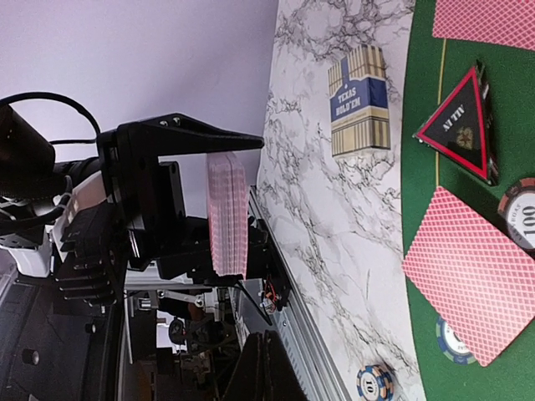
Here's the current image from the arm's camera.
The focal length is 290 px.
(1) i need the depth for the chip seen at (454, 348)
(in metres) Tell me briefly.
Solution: About 0.125 m.
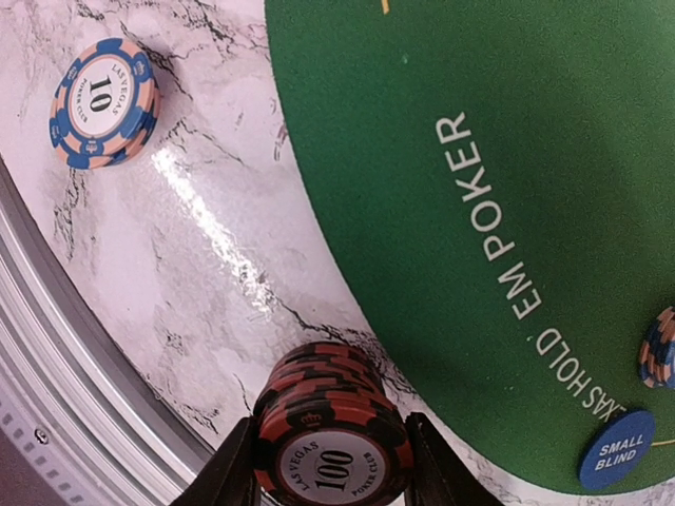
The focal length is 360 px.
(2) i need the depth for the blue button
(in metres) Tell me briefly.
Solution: About 0.117 m.
